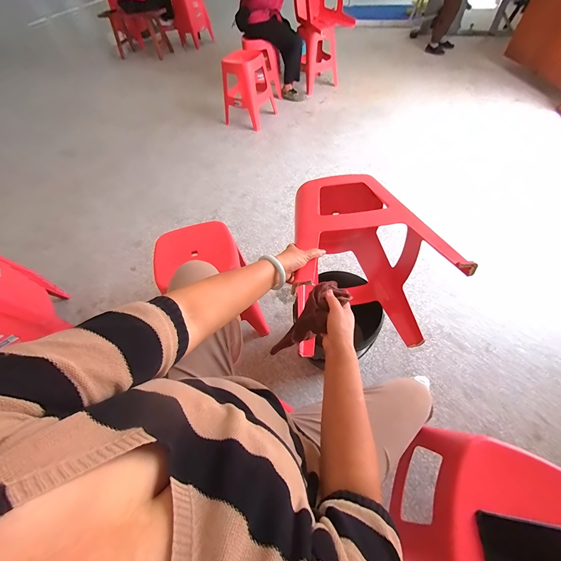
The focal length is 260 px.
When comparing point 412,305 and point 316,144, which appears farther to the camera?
point 316,144

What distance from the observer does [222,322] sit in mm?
409

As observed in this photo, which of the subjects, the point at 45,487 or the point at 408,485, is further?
the point at 408,485

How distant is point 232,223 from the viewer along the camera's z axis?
1.677 m

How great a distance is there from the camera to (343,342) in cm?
44.9

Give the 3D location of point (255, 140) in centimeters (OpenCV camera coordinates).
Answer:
(-20.4, -115.7, 216.1)

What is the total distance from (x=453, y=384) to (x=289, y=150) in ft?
6.141

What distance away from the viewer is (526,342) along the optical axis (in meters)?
1.138

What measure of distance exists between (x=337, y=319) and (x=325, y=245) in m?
0.606

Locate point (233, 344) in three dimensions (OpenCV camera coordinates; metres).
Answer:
(-0.143, 0.193, 0.786)

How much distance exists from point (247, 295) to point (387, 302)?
60.6 cm

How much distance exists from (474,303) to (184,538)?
1.475 m

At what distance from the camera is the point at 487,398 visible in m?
1.022

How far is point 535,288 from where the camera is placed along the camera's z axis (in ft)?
4.284

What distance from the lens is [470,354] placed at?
1123 mm

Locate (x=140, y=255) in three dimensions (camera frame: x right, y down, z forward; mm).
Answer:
(-849, -149, 1577)

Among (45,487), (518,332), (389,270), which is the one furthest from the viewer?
(518,332)

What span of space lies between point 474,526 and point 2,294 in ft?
5.079

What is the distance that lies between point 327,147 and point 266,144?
501 mm

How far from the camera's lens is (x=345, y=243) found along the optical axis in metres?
1.020

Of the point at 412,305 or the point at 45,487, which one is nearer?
the point at 45,487

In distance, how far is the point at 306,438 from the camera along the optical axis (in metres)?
0.445

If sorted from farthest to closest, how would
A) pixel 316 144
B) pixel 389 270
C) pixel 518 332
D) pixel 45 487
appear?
1. pixel 316 144
2. pixel 518 332
3. pixel 389 270
4. pixel 45 487
